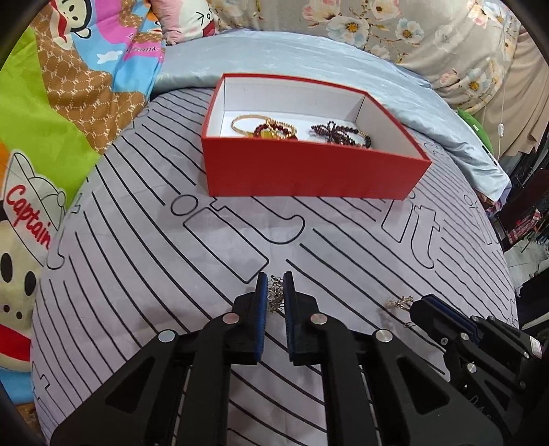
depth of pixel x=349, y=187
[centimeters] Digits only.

19.8

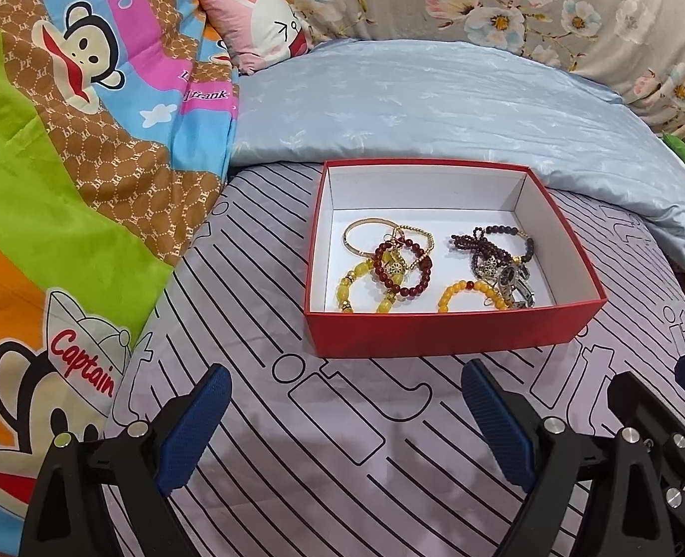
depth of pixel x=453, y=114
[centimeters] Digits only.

43.2

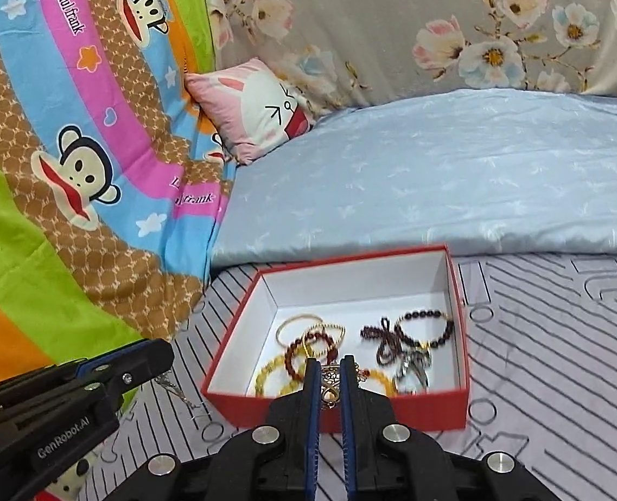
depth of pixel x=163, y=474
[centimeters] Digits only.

5.8

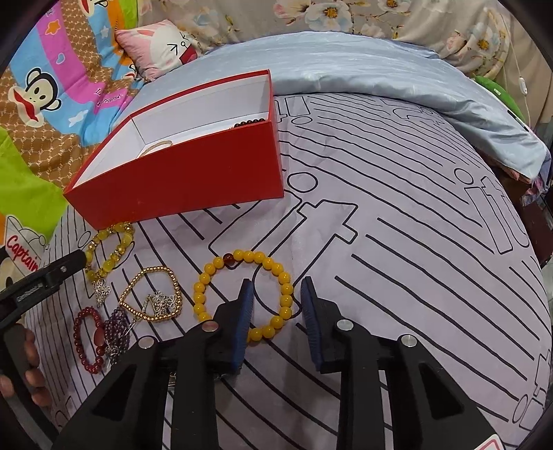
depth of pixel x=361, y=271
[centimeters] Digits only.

12.5

